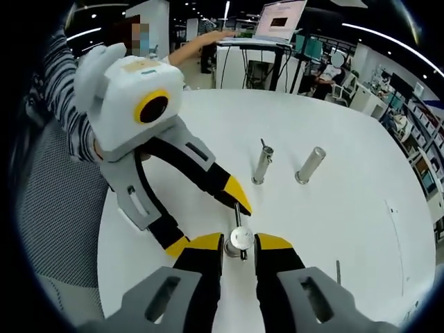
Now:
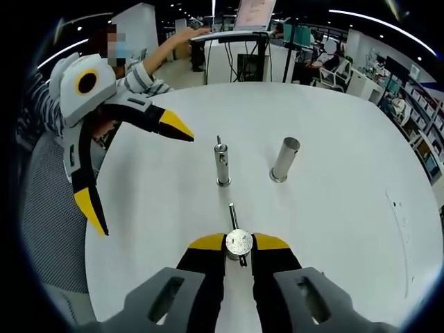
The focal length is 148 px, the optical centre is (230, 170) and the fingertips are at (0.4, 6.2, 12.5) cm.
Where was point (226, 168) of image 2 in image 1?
[265, 168]
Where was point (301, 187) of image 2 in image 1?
[320, 190]
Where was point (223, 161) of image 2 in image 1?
[270, 161]
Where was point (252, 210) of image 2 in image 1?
[279, 207]
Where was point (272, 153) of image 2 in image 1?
[297, 159]
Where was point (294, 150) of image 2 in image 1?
[321, 158]
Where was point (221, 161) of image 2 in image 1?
[269, 161]
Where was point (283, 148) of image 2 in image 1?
[312, 155]
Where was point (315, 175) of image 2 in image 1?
[330, 181]
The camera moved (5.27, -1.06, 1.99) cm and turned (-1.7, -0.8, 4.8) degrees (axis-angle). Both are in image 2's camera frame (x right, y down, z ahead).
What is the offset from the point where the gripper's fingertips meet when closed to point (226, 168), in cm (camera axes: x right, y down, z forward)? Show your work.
In image 1: (265, 168)
Lens distortion: small
Corrected for the turn = (265, 168) rotated by (1.7, 0.8, -4.8) degrees = (267, 161)
Shift in x = 267 − 226 = 41 px
Pixels from centre = 267 − 230 = 37 px
Depth = (focal length × move right − pixels from centre × move ahead) / shift = (148 × 5.27 − 37 × 1.99) / 41 = (779.96 − 73.63) / 41 = 706.33 / 41 = 17.2 cm
Right of the camera = (x − centre x) × depth / focal length = (226 − 230) × 17.2 / 148 = -0.5 cm
Down from the camera = (y − centre y) × depth / focal length = (168 − 170) × 17.2 / 148 = -0.2 cm
Offset = (right, down, depth) − fingertips = (-0.5, -0.2, 17.2) − (0.4, 6.2, 12.5) = (-0.9, -6.4, 4.7) cm
Is that point where the fingertips would close? no
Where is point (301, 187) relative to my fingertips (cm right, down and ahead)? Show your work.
In image 1: (320, 190)
Lens distortion: too large to triangulate
Estimated depth ≈ 19.0 cm
Right of the camera ≈ 9.9 cm
Down from the camera ≈ 2.5 cm
Offset = (right, down, depth) − fingertips = (9.9, 2.5, 19.0) − (0.4, 6.2, 12.5) = (9.5, -3.7, 6.5) cm
Is that point where the fingertips would close? no
